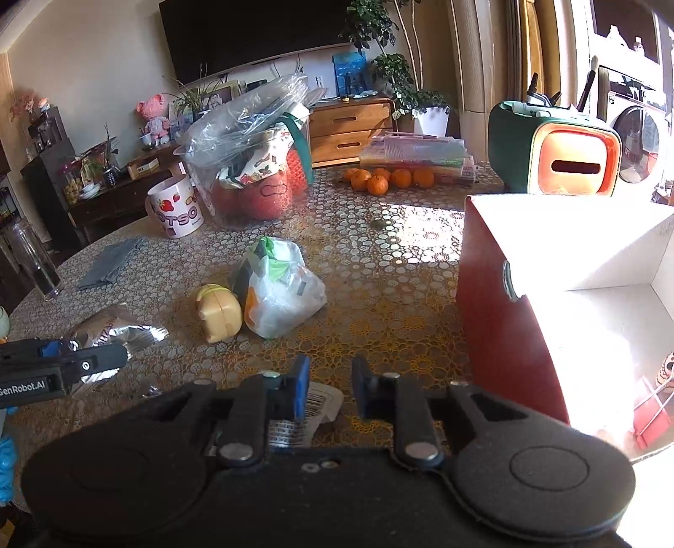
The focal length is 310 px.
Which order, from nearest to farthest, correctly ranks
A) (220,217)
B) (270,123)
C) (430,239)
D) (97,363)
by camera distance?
(97,363) < (430,239) < (270,123) < (220,217)

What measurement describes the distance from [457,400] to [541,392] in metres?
0.068

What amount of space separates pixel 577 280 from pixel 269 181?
42.7 cm

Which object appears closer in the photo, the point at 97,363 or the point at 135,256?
the point at 97,363

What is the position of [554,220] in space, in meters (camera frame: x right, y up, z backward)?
(0.196, 0.059, -0.219)

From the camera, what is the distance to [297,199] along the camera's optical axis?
0.523 metres

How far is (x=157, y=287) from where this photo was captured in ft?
1.335

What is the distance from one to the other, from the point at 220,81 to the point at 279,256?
196.0cm

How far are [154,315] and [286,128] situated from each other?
32.1 centimetres

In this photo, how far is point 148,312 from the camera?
0.366 m

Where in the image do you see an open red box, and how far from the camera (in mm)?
(506, 295), 158 mm

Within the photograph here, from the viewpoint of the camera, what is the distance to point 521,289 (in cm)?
14.9

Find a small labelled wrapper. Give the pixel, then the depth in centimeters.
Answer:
(320, 405), 23.1 centimeters

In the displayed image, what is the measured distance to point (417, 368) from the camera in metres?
0.244

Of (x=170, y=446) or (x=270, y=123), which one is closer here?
(x=170, y=446)

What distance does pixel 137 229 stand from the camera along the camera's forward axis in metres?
0.611

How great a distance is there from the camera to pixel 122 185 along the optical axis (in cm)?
174.2

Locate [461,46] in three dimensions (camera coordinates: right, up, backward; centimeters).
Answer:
(68.6, 126.8, -117.9)

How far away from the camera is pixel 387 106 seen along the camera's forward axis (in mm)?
1445
